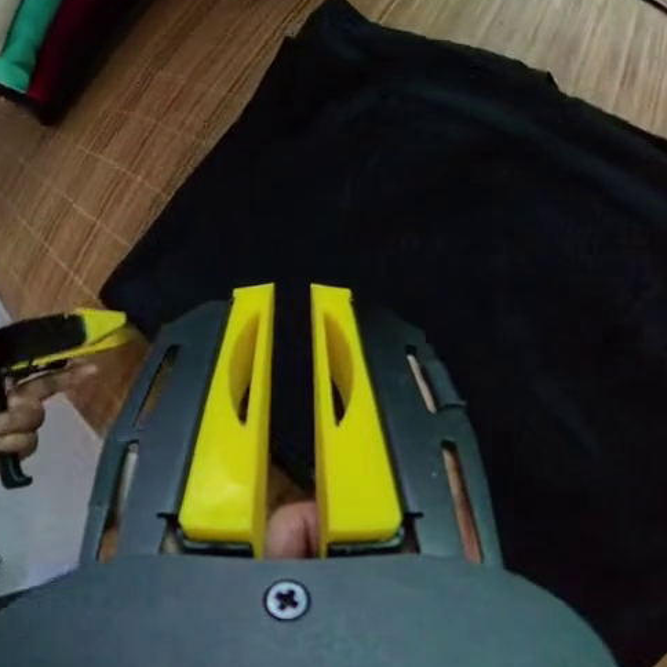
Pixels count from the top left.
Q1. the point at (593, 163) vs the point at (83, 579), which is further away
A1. Probably the point at (593, 163).

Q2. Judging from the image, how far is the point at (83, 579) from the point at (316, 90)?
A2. My estimate is 30.3 centimetres.

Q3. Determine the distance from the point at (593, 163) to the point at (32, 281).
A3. It comes to 52.7 centimetres.

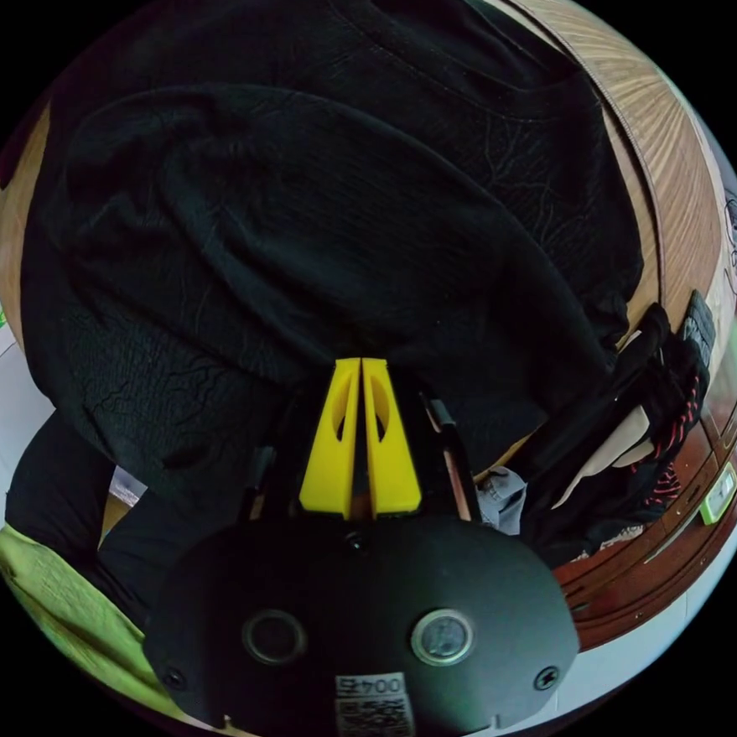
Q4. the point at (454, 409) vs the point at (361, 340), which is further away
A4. Probably the point at (454, 409).

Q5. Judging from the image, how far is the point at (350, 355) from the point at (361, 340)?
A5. My estimate is 1.0 centimetres.

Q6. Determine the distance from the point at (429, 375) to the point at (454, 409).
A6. It comes to 3.5 centimetres.

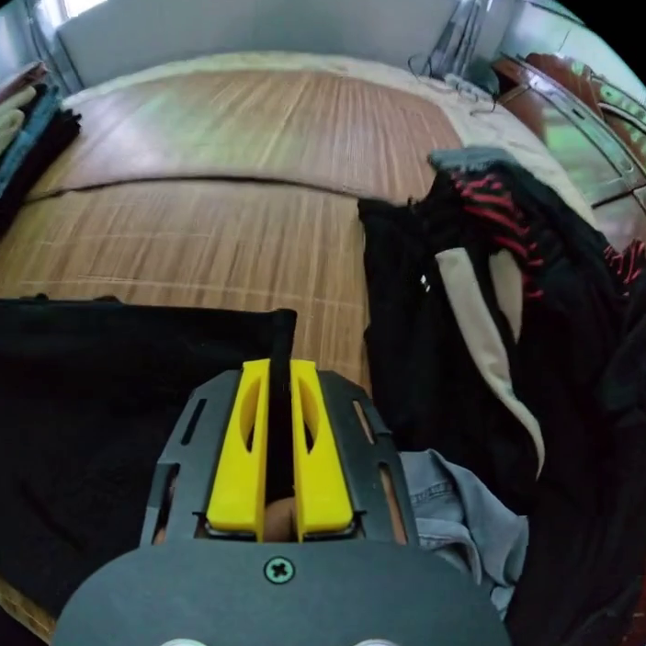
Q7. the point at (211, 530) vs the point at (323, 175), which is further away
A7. Probably the point at (323, 175).

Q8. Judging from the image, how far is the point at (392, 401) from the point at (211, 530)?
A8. My estimate is 14.9 centimetres.

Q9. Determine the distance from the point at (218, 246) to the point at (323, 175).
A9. It comes to 15.1 centimetres.

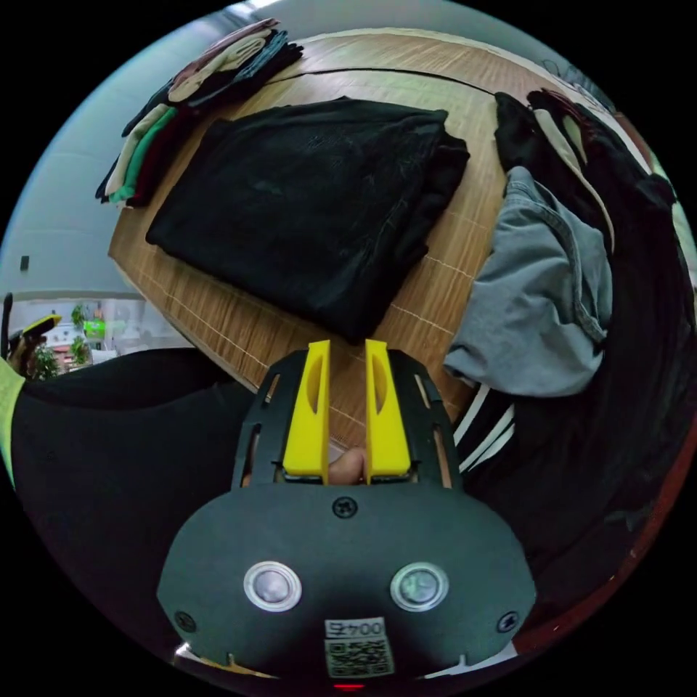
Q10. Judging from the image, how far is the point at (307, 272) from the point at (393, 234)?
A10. My estimate is 7.9 centimetres.

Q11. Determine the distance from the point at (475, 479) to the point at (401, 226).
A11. It comes to 23.7 centimetres.

